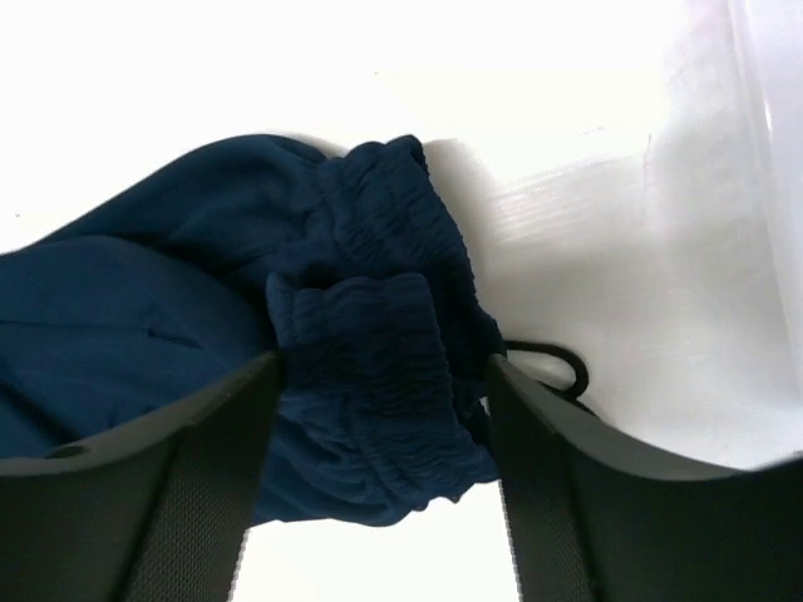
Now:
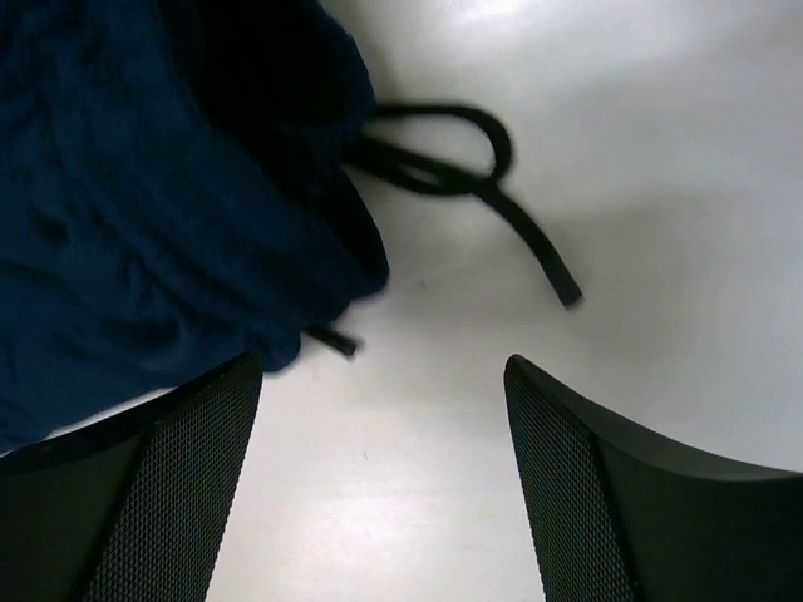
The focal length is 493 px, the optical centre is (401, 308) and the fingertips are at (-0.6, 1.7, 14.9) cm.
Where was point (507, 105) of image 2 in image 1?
[584, 344]
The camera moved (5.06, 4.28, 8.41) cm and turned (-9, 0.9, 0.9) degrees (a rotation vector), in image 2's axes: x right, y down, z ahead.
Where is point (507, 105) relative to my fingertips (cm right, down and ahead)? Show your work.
In image 1: (584, 344)
Lens distortion: small
Without the rotation = (584, 344) rotated by (9, -0.9, -0.9) degrees = (575, 264)
Shift in y = 264 - 105 = 159 px
Pixels from centre = 264 - 308 = -44 px
Depth = (focal length × move down - pixels from centre × move ahead) / shift = (493 × 4.28 - (-44) × 8.41) / 159 = (2110.04 - (-370.04)) / 159 = 2480.08 / 159 = 15.6 cm
Right of the camera = (x - centre x) × depth / focal length = (507 - 401) × 15.6 / 493 = 3.4 cm
Down from the camera = (y - centre y) × depth / focal length = (105 - 308) × 15.6 / 493 = -6.4 cm
Offset = (right, down, depth) - fingertips = (3.4, -6.4, 15.6) - (-0.6, 1.7, 14.9) = (4.0, -8.1, 0.7) cm
Is that point where the fingertips would close? no
